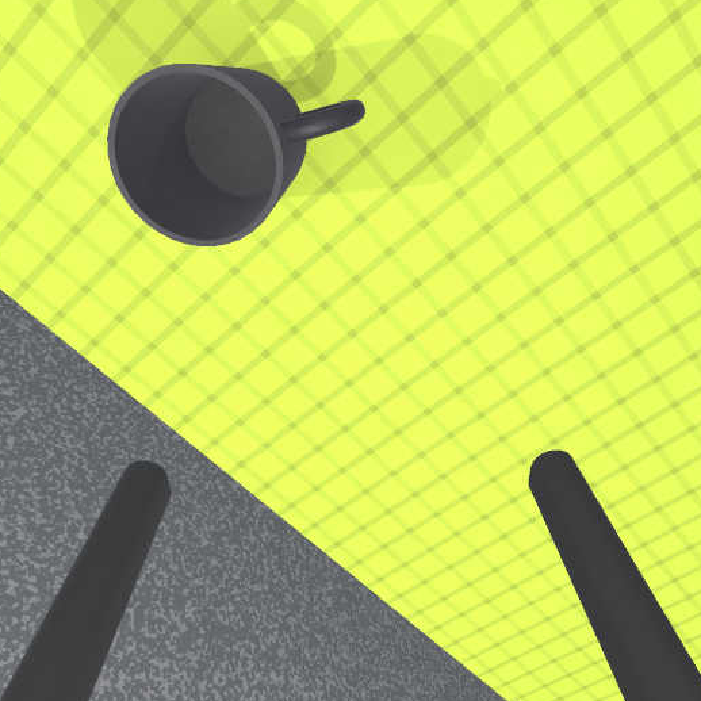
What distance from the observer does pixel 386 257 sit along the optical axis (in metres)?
0.345

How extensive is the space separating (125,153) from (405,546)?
372 millimetres

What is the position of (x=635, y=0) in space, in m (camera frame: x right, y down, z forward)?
(0.151, -0.186, 0.277)

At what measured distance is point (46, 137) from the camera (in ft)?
1.039

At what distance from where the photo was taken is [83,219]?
33.9cm

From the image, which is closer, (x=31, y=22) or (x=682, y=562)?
(x=31, y=22)

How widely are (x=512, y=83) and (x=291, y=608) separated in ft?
2.601

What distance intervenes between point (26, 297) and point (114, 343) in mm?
63

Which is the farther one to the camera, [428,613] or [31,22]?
[428,613]

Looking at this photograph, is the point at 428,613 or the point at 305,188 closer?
the point at 305,188

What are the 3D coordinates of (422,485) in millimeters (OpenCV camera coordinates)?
(59, 108, 431)

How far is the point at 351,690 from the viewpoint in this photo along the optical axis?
83.0cm

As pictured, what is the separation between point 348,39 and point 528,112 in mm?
110

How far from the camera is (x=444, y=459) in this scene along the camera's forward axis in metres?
0.419

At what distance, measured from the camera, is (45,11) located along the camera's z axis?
11.30 inches

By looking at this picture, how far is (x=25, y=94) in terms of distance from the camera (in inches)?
12.06

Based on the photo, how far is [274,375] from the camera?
0.388 metres
